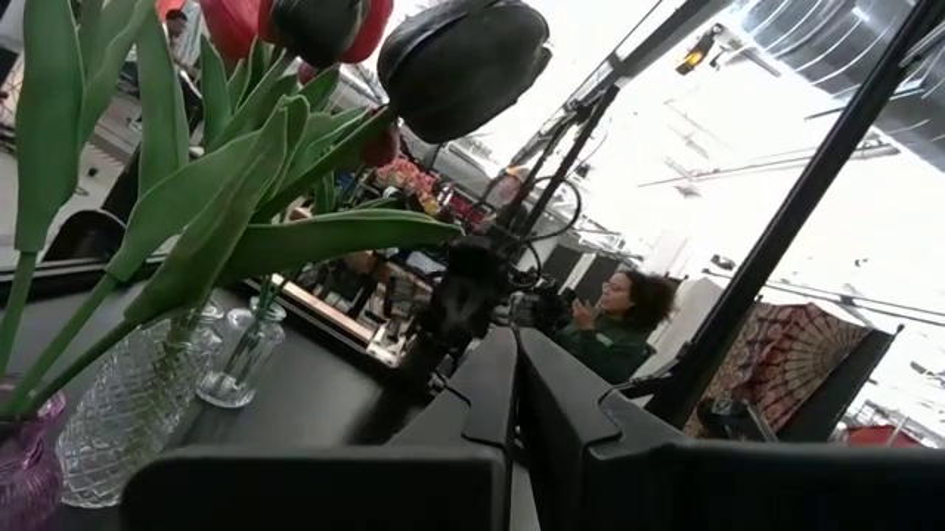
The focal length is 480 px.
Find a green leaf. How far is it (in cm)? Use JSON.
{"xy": [276, 248], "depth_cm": 14.2}
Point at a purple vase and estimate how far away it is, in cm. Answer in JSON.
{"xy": [31, 471], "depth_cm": 17.6}
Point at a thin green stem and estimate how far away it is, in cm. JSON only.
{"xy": [27, 257], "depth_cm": 15.8}
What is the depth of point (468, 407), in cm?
6.8
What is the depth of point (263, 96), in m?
0.225
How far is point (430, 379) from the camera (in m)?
0.743
